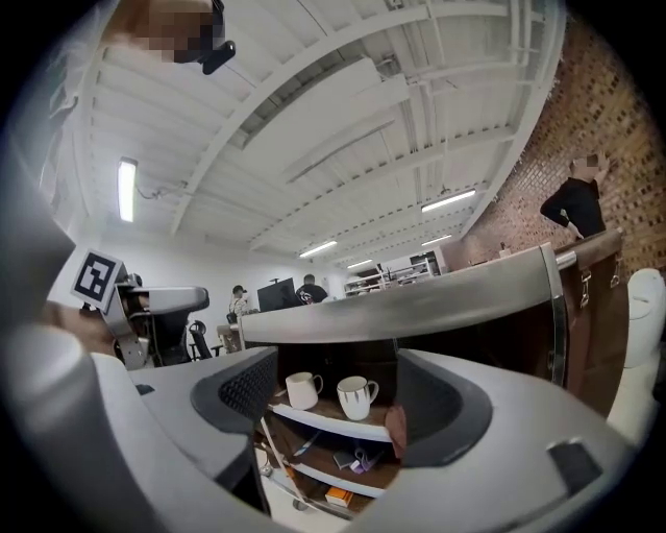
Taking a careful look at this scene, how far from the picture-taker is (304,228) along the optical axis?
3917 millimetres

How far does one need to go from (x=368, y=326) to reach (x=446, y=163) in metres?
3.483

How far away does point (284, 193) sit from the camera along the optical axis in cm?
248.1

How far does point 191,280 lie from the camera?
8.375ft

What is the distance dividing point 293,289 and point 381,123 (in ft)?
9.981

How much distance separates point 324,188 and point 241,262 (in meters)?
2.684

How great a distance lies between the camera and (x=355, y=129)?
4.378ft

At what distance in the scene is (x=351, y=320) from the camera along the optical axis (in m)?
0.257

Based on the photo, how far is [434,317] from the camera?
0.636ft

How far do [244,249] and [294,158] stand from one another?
9.893 ft

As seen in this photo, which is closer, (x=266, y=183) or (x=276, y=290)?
(x=266, y=183)

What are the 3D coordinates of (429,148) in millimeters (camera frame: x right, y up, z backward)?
(1542, 1898, -1928)

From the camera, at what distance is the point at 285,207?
2857 mm

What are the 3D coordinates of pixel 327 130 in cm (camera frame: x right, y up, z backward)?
(-5.8, 133.3, -126.9)

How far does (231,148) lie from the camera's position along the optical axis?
4.656ft

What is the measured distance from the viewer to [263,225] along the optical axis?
328.9 centimetres

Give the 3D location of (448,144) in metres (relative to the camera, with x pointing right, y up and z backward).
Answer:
(1.835, 1.961, -1.784)

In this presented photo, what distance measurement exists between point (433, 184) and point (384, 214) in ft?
4.664

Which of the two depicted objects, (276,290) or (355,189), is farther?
(276,290)

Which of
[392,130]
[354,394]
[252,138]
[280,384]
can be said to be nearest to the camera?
[354,394]

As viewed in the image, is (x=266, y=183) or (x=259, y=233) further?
(x=259, y=233)

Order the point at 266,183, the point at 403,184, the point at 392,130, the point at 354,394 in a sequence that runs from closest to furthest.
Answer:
1. the point at 354,394
2. the point at 392,130
3. the point at 266,183
4. the point at 403,184

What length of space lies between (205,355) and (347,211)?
3586 millimetres
